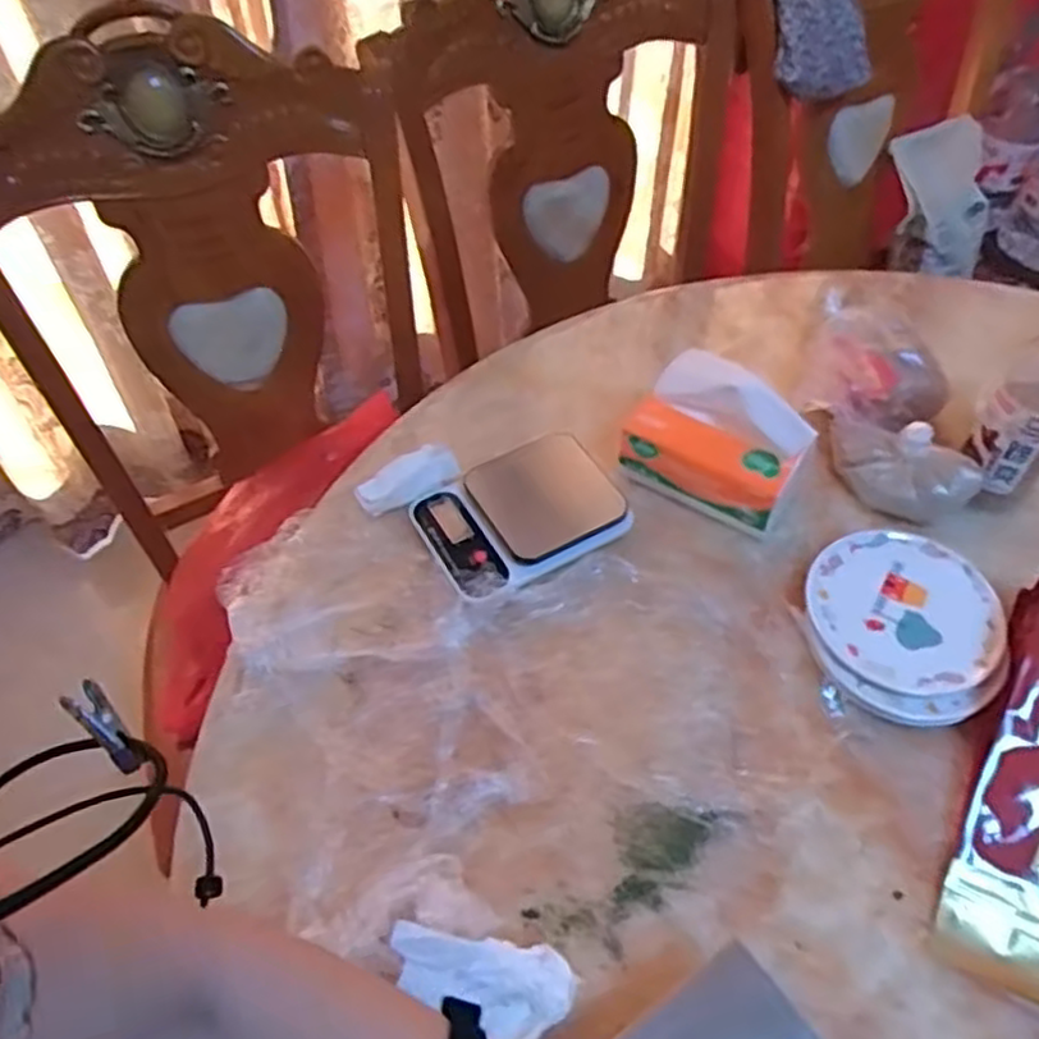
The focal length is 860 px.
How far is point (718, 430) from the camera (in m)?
0.753
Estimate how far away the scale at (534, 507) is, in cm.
79.1
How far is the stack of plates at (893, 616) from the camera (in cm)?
73.4
